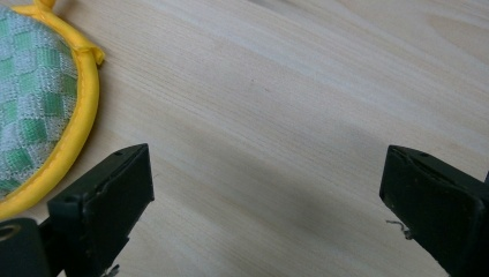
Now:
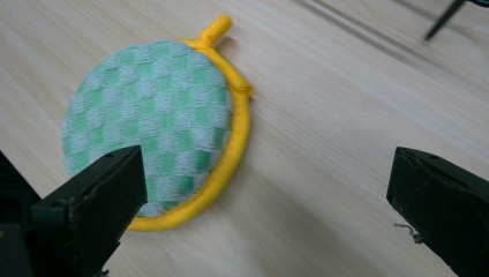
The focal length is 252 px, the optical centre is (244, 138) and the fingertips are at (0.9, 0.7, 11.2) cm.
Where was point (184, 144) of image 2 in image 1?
[9, 116]
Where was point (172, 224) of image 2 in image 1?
[18, 206]
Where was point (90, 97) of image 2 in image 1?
out of view
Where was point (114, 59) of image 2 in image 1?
out of view
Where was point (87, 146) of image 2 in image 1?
out of view
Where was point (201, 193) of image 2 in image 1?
[46, 166]
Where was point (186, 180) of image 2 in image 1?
[16, 154]
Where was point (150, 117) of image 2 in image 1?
out of view
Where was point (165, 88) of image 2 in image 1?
out of view
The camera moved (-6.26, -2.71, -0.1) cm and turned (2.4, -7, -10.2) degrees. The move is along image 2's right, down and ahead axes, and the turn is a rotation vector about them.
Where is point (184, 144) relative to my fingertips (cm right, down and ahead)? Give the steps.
Match in image 1: (9, 116)
Lens distortion: small
Without the rotation = (9, 116) rotated by (-2.4, 7, 10.2) degrees = (68, 94)
Disparity in x = 68 - 184 = -116 px
Pixels from centre = 68 - 244 = -176 px
Depth = (focal length * move right - pixels from centre * move ahead) / disparity = (252 * (-6.26) - (-176) * (-0.1)) / (-116) = (-1577.52 - 17.6) / (-116) = -1595.12 / (-116) = 13.8 cm
Right of the camera = (x - centre x) * depth / focal length = (184 - 244) * 13.8 / 252 = -3.3 cm
Down from the camera = (y - centre y) * depth / focal length = (144 - 138) * 13.8 / 252 = 0.3 cm
Offset = (right, down, depth) - fingertips = (-3.3, 0.3, 13.8) - (0.9, 0.7, 11.2) = (-4.2, -0.4, 2.6) cm
Would the fingertips close on that exact spot? no
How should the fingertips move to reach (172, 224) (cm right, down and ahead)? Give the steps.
Match in image 1: (18, 206)
Lens distortion: small
Without the rotation = (18, 206) rotated by (-2.4, 7, 10.2) degrees = (58, 175)
Disparity in x = 58 - 172 = -114 px
Pixels from centre = 58 - 244 = -186 px
Depth = (focal length * move right - pixels from centre * move ahead) / disparity = (252 * (-6.26) - (-186) * (-0.1)) / (-114) = (-1577.52 - 18.6) / (-114) = -1596.12 / (-114) = 14.0 cm
Right of the camera = (x - centre x) * depth / focal length = (172 - 244) * 14.0 / 252 = -4.0 cm
Down from the camera = (y - centre y) * depth / focal length = (224 - 138) * 14.0 / 252 = 4.8 cm
Offset = (right, down, depth) - fingertips = (-4.0, 4.8, 14.0) - (0.9, 0.7, 11.2) = (-4.9, 4.1, 2.8) cm
Would the fingertips close on that exact spot? no
